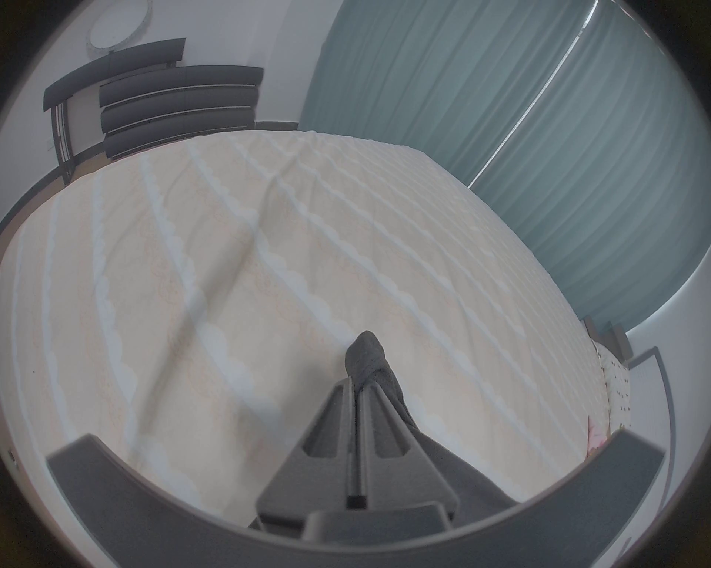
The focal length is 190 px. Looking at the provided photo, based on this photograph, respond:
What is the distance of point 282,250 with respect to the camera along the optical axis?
170 mm

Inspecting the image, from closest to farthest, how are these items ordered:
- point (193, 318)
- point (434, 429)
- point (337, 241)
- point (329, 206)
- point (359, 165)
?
1. point (193, 318)
2. point (434, 429)
3. point (337, 241)
4. point (329, 206)
5. point (359, 165)

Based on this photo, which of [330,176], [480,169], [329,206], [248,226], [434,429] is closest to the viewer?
[434,429]

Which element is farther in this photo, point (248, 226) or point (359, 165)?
point (359, 165)

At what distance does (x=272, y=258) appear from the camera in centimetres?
16.0

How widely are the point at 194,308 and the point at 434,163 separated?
40.68 inches

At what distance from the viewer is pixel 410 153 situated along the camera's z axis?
70.8 cm

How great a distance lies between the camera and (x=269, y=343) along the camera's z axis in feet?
0.40

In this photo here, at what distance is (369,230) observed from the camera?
0.785 feet

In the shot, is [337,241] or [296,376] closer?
[296,376]

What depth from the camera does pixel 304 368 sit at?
0.12 meters

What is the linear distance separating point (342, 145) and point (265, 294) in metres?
0.45

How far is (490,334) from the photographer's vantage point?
0.22m

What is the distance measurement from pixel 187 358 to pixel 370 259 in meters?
0.18

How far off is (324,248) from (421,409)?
0.17m

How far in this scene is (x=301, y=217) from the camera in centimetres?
20.5

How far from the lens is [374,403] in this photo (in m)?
0.07

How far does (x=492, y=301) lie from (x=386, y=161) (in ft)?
1.44

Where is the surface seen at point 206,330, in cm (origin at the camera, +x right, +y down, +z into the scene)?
(-9.9, 3.1, 10.7)

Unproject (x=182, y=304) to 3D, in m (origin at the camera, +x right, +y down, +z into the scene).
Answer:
(-0.122, 0.014, 0.107)

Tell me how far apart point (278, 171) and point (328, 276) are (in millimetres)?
190

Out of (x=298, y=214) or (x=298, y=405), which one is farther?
(x=298, y=214)

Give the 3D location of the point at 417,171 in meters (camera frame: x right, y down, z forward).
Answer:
(0.199, -0.357, 0.542)
